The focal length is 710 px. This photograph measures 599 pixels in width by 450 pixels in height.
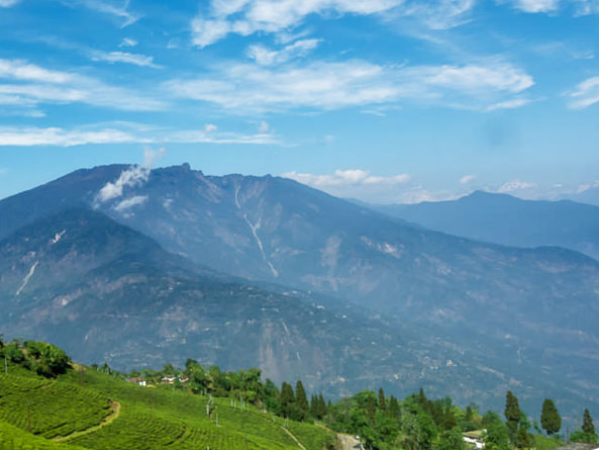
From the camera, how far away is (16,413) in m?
65.2

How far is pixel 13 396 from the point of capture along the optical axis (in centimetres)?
7147

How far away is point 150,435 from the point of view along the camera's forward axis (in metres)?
75.4

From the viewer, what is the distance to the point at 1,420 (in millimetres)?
59672

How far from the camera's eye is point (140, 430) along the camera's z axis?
249ft

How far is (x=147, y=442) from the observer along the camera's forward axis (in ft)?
234

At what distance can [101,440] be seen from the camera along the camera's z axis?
66619mm
